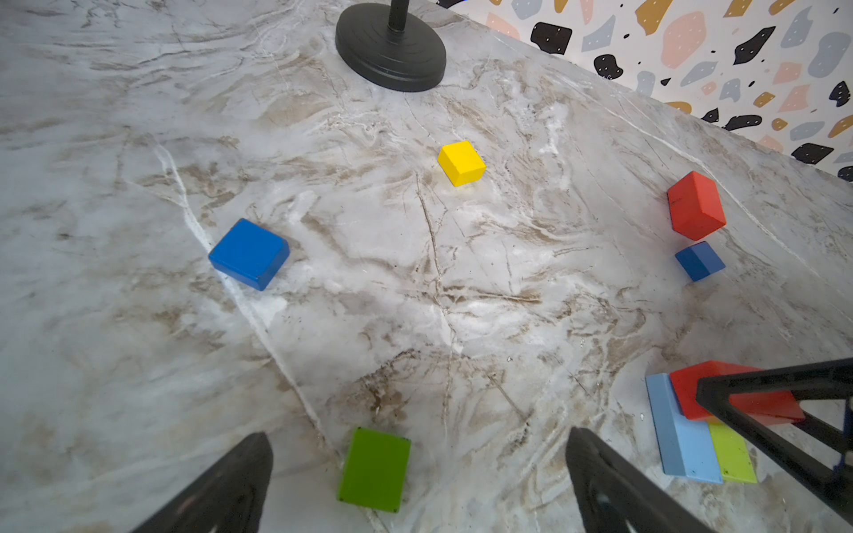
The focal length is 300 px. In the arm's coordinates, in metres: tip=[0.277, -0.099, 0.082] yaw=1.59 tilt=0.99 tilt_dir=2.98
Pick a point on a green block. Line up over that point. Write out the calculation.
Green block: at (373, 469)
Going straight down, the gripper lands at: (384, 455)
Error right in the picture ≈ -0.005 m
Error up in the picture ≈ -0.005 m
Picture right, in the arm's axes = (cos(yaw), sin(yaw)) = (cos(1.59), sin(1.59)) = (-0.019, 1.000)
Picture up, in the arm's axes = (-sin(yaw), cos(yaw)) = (-1.000, -0.019)
Move = error right × picture right + error up × picture up = -0.005 × (-0.019, 1.000) + (-0.005) × (-1.000, -0.019) = (0.005, -0.005) m
Target = tip + move = (0.277, -0.099) + (0.005, -0.005) = (0.282, -0.104) m
Length of the move = √(0.005² + (-0.005)²) = 0.007 m
Lined up already (within 0.02 m)? 0.007 < 0.02, so yes
